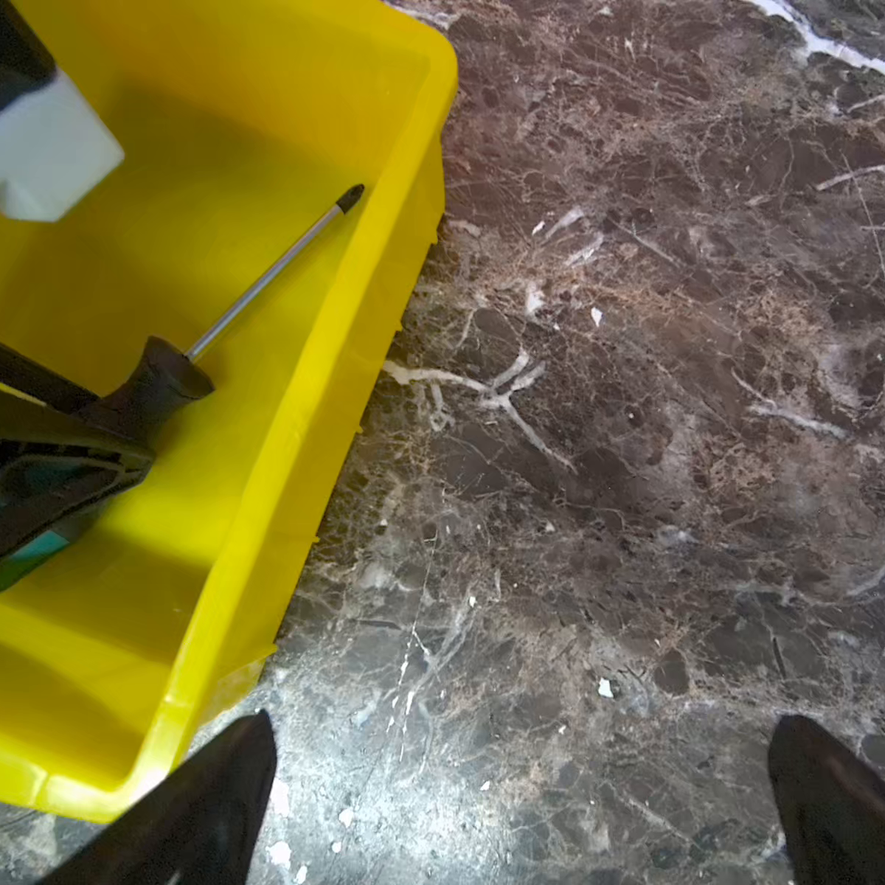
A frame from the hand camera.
(1) What's the spacing between the jaw tips and the screwdriver located at (167, 382)? Answer in a sentence.
Solution: The gap between the jaw tips and the screwdriver located at (167, 382) is about 17.2 centimeters.
(2) Whether the yellow bin located at (40, 698) is to the gripper's right.
Solution: No
(3) How deep is the yellow bin located at (40, 698) relative to the fingertips, in the gripper's pointing direction? Answer in a sentence.
Solution: Along the gripper's pointing direction, the yellow bin located at (40, 698) lies ahead of the fingertips by 3.6 centimeters.
